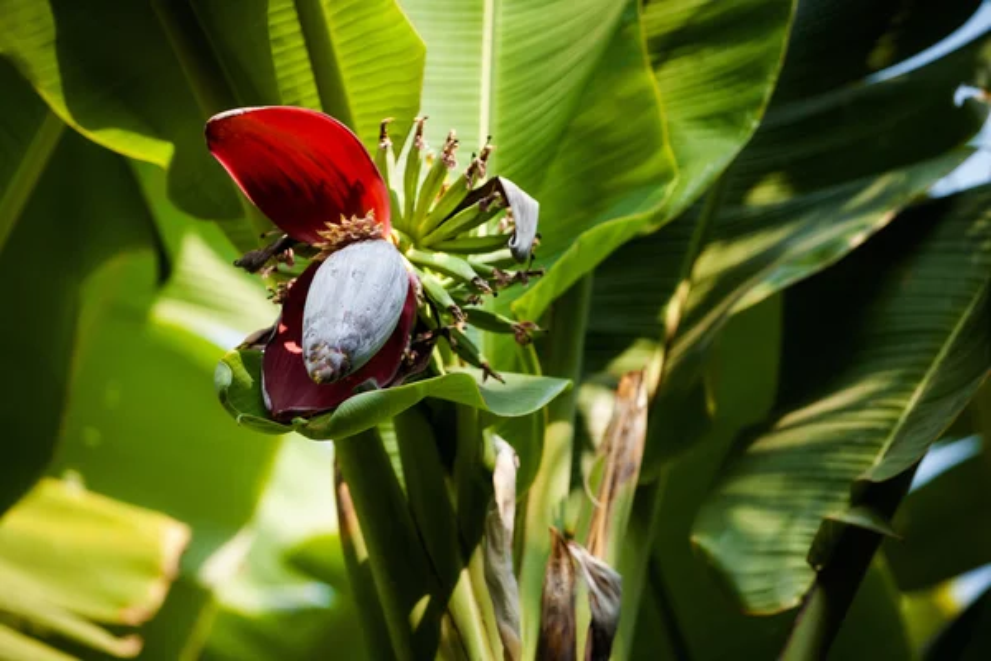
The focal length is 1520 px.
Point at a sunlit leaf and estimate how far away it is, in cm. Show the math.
Position in the image: (380, 400)
Endpoints: (222, 400), (565, 387)
Span in the image = √((565 − 222)² + (400 − 387)²) = 343 px
True span ≈ 27.7 cm
Distance = focal length × true span ÷ span in the image = 1520 × 27.7 ÷ 343 = 122.8 cm
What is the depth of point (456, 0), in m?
1.718
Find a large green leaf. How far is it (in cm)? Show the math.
Position in the image: (856, 394)
Endpoints: (734, 589), (985, 189)
Span in the image = √((985 − 734)² + (589 − 189)²) = 472 px
True span ≈ 57.5 cm
Distance = focal length × true span ÷ span in the image = 1520 × 57.5 ÷ 472 = 185.2 cm
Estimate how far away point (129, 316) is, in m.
2.171
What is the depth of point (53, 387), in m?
1.940
